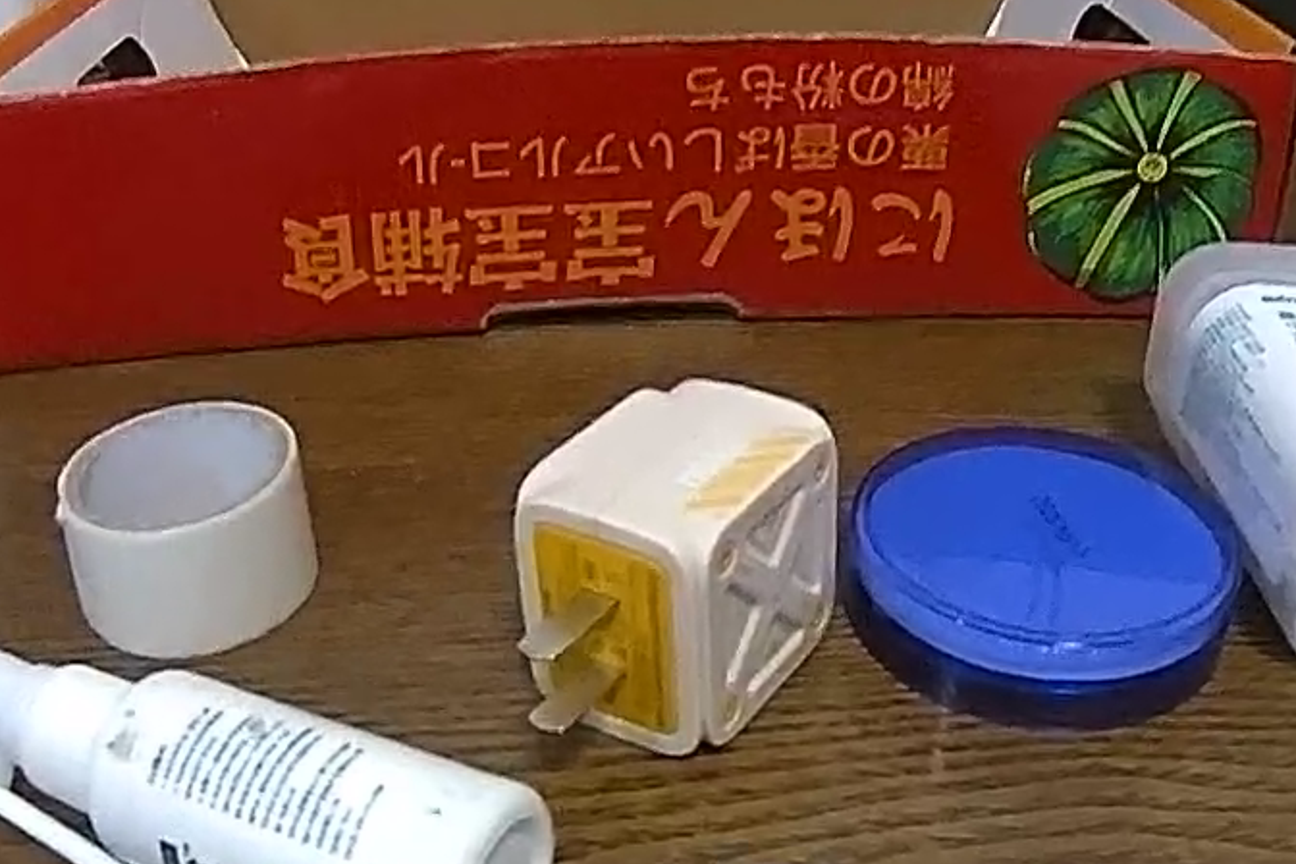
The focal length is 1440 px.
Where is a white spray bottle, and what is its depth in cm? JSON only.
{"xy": [261, 805], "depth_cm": 16.8}
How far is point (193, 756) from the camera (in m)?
0.174
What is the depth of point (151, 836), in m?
0.175
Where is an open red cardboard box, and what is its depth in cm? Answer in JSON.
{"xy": [589, 197], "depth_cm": 31.0}
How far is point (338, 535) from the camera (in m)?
0.263
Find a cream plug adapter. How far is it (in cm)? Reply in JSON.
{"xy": [679, 593], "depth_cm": 19.5}
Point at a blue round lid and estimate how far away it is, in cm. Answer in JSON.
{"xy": [1042, 573], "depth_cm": 23.0}
